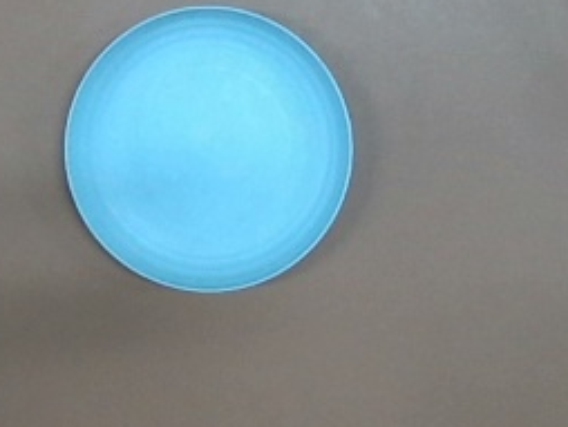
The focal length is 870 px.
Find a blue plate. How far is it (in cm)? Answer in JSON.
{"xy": [206, 130], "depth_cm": 62.4}
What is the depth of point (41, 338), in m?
0.641
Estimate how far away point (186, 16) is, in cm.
61.2
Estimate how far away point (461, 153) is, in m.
0.623
